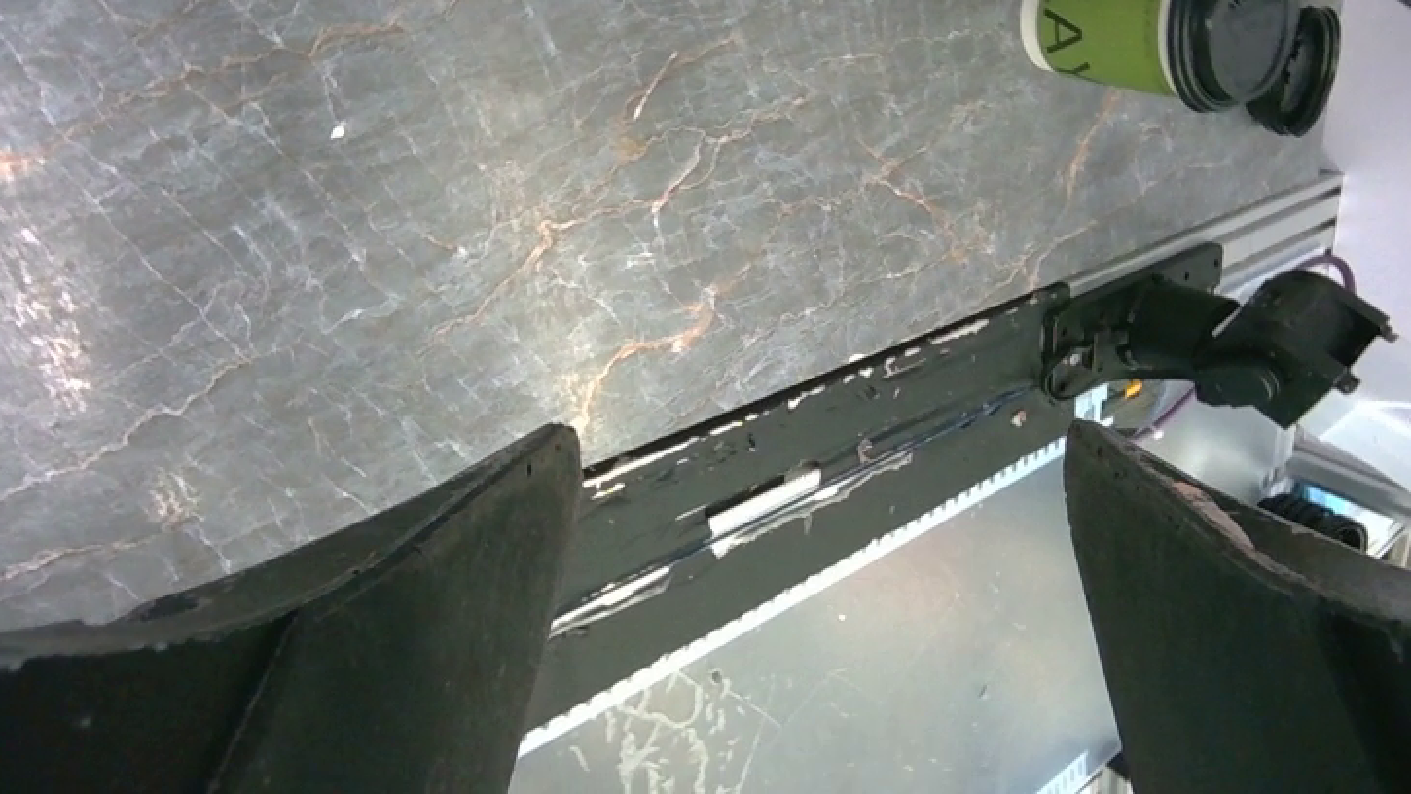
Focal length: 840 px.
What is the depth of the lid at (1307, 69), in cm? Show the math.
Real size: about 9.3 cm
Edges: (1273, 129), (1338, 18)
Apparent size = sqrt((1338 - 1273)^2 + (129 - 18)^2) = 129 px
Distance from the camera = focal length * real size / apparent size = 840 * 9.3 / 129 = 60.6 cm
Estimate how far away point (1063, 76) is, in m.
0.496
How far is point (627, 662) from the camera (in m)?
0.420
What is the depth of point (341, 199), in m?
0.293
